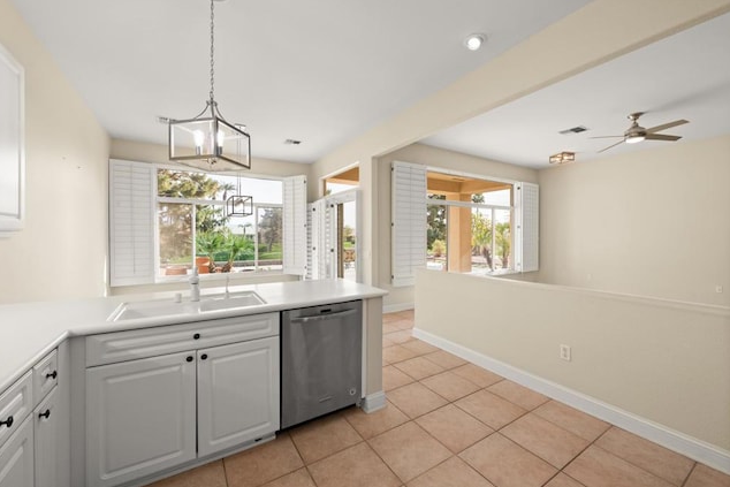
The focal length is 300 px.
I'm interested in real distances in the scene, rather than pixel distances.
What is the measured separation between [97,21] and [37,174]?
45.7 inches

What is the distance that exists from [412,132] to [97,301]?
10.7 ft

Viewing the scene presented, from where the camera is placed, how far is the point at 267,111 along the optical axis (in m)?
3.64

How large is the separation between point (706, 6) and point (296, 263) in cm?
546

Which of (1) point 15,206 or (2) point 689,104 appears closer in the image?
(1) point 15,206

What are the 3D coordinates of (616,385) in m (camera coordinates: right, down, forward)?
(1.73, 0.97, 2.10)

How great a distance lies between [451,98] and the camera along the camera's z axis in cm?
305

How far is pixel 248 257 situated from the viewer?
5.74 metres

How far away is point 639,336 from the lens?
6.55 feet

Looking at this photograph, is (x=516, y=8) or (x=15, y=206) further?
(x=516, y=8)

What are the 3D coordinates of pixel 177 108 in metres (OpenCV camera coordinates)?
(-2.16, -1.55, 3.50)

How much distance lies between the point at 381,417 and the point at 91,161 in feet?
13.6

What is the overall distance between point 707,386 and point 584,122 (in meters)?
3.48

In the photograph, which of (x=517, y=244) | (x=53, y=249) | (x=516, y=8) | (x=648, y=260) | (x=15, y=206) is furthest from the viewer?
(x=517, y=244)

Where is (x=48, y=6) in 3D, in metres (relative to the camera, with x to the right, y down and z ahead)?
(-2.04, -1.53, 1.96)

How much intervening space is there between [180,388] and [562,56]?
10.5 ft

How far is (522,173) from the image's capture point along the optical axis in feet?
21.9

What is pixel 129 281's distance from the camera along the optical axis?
4.51 meters

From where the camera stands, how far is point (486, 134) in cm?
460

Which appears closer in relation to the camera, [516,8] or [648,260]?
[516,8]

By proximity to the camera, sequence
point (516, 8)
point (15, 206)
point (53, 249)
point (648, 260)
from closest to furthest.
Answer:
point (15, 206) < point (516, 8) < point (53, 249) < point (648, 260)

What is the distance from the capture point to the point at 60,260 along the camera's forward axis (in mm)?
2588

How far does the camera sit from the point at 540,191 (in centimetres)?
693
